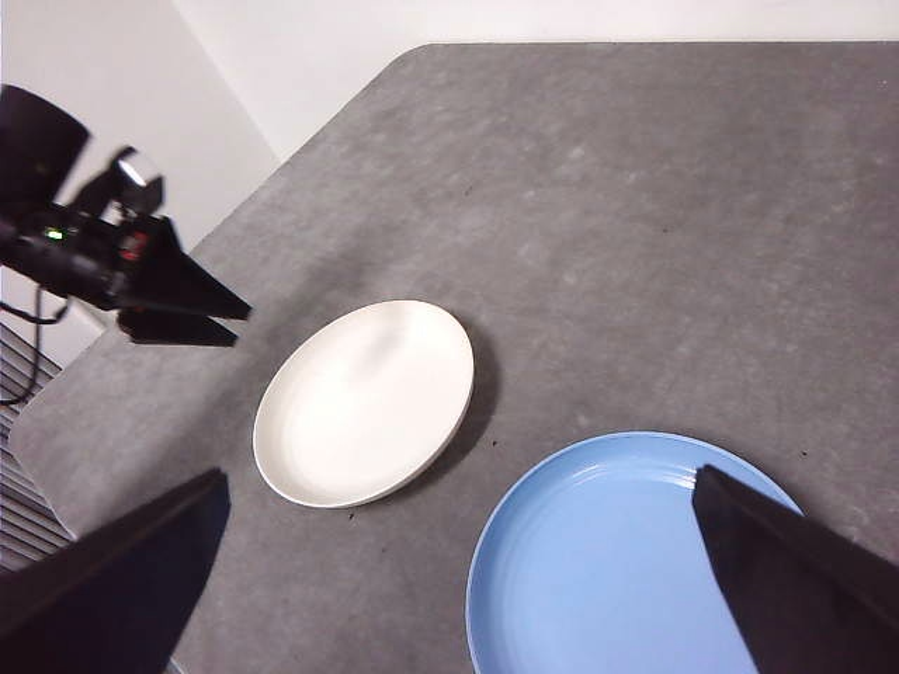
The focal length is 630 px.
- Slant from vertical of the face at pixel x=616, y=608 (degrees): 87 deg
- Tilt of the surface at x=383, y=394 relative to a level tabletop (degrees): 3 deg
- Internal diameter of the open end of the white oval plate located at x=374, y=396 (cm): 19.4cm
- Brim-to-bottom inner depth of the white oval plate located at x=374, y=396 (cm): 2.2cm
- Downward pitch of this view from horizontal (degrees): 45 deg
